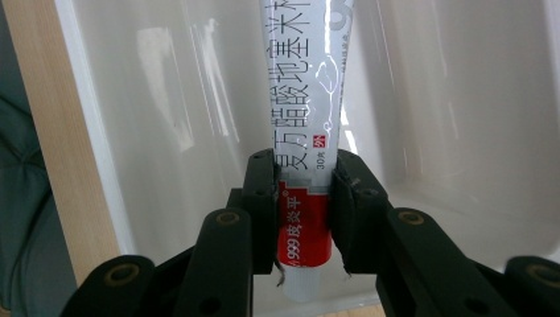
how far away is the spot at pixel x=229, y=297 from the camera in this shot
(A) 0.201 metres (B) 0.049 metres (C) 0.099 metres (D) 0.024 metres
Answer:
B
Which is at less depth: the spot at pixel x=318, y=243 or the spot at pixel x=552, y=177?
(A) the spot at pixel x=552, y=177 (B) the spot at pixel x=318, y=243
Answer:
B
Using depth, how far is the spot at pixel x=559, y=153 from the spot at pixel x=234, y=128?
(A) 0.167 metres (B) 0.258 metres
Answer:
B
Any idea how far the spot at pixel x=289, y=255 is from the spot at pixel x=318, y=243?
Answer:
0.011 metres
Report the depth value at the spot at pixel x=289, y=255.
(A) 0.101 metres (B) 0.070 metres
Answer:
A
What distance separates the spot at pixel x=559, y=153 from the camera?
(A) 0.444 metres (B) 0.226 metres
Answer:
B
